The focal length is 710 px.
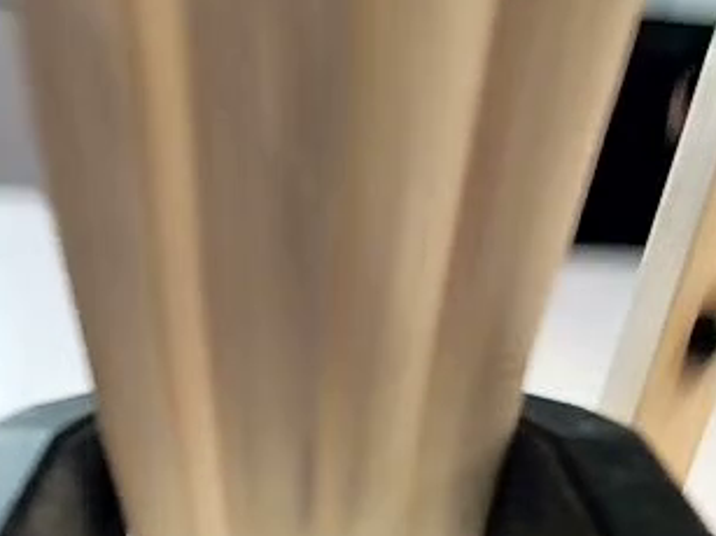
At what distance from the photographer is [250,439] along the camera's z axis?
0.068m

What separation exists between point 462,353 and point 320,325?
0.015 meters

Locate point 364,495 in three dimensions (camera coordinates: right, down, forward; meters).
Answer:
(0.001, 0.024, 0.073)

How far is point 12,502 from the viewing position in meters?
0.059

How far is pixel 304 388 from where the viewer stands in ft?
0.217

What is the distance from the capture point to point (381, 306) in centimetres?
6.5

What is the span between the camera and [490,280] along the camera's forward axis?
6.8 centimetres

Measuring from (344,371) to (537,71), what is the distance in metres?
0.030

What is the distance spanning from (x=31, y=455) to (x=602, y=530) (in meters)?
0.054

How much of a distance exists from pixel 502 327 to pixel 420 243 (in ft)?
0.044

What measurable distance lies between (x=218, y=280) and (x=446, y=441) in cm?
3.0

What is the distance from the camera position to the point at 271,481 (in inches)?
2.77

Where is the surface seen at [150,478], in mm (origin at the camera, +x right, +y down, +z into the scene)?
(-22, 22, 70)

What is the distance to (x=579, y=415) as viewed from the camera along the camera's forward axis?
0.078 meters

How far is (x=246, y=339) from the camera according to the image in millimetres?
64

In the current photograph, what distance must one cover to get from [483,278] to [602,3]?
2.3 cm

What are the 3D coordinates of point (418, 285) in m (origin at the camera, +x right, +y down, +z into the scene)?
(0.005, 0.002, 0.065)

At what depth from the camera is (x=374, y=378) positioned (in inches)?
2.65
